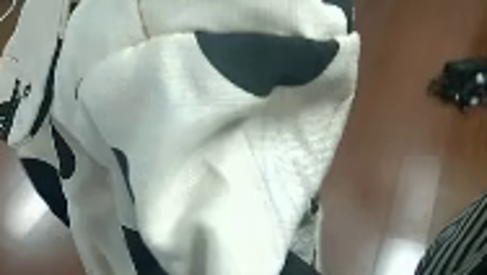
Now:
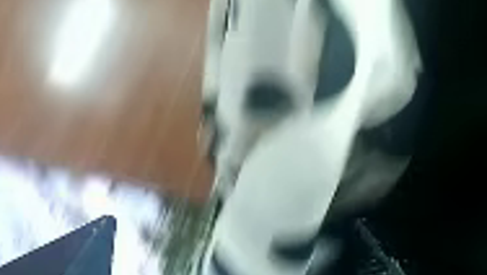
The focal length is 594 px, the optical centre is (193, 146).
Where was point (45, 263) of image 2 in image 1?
on the gripper
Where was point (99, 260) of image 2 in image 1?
on the gripper
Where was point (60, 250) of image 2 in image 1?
on the gripper
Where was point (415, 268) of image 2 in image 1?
on the gripper
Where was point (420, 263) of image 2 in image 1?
on the gripper
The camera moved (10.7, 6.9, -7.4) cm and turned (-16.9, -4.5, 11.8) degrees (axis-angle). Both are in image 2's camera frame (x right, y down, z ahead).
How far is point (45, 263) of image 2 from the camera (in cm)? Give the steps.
Match in image 1: it moves with the camera, so can't triangulate
Depth by eye ≈ 12.8 cm
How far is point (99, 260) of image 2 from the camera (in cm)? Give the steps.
Match in image 1: it moves with the camera, so can't triangulate
Depth by eye ≈ 15.8 cm
